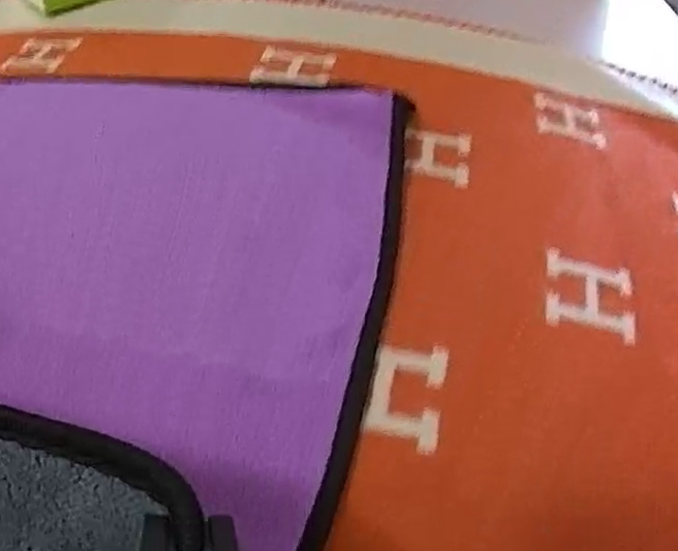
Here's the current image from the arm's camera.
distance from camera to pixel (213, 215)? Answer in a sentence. Seen from the camera, pixel (213, 215) lies at a depth of 0.276 metres.
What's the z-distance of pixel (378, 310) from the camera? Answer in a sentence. The camera depth at pixel (378, 310) is 0.250 metres.
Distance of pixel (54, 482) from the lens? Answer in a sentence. In camera coordinates, pixel (54, 482) has a depth of 0.131 metres.
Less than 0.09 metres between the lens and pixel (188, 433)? no
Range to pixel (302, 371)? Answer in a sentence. Measured from the camera, pixel (302, 371) is 0.227 metres away.
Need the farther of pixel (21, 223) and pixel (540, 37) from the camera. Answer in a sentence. Between pixel (540, 37) and pixel (21, 223), the one that lies farther from the camera is pixel (540, 37).
